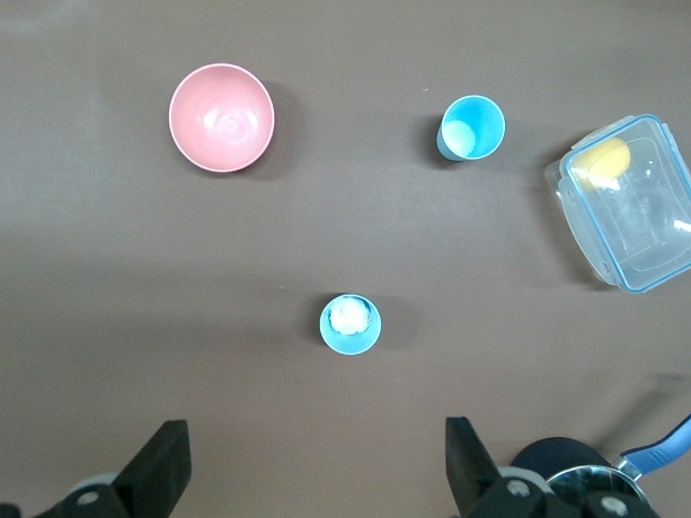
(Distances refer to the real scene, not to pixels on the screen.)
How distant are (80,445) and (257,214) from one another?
1.443 feet

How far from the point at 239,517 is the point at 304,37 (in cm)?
70.6

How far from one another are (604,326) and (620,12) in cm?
43.1

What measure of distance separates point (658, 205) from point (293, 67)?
51.6 cm

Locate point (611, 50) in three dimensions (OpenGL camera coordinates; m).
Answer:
(0.362, 0.285, -0.590)

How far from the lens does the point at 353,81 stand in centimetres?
59.7

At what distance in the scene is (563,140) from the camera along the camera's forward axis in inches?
23.68

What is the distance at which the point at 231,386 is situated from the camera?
0.636m

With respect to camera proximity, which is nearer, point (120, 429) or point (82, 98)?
point (82, 98)

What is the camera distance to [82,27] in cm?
59.4

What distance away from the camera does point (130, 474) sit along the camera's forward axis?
0.114 meters

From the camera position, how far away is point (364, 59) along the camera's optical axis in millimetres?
594

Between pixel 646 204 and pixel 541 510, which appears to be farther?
pixel 646 204

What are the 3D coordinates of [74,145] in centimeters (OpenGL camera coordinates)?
(-37.8, 15.8, -60.8)

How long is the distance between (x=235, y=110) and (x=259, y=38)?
0.104 metres

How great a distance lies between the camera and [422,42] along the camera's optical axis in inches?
23.29

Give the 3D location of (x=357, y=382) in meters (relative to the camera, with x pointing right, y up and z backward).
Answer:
(0.018, -0.181, -0.634)

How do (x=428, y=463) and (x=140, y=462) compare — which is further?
(x=428, y=463)

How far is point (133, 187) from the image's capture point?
612 mm

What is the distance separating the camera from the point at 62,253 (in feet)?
2.037

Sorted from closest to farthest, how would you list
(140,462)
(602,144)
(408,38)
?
(140,462) → (602,144) → (408,38)

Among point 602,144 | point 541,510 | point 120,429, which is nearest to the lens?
point 541,510

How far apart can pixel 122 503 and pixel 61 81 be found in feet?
2.200
